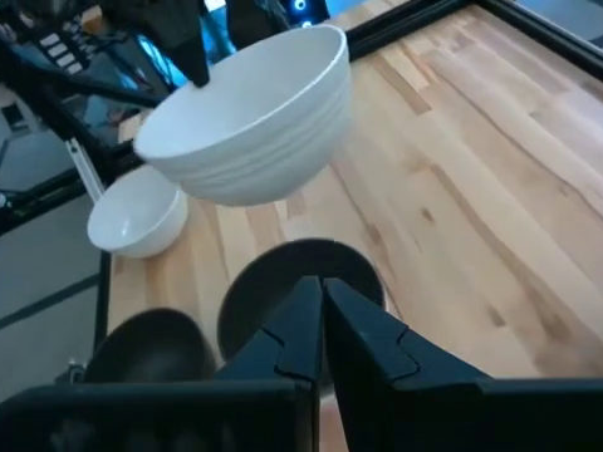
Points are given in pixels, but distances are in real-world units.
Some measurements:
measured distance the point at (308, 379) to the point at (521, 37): 73cm
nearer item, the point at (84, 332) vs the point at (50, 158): The point at (84, 332)
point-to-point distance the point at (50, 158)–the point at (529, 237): 279cm
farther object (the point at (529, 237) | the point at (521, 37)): The point at (521, 37)
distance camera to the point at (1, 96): 186cm
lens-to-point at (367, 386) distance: 7cm
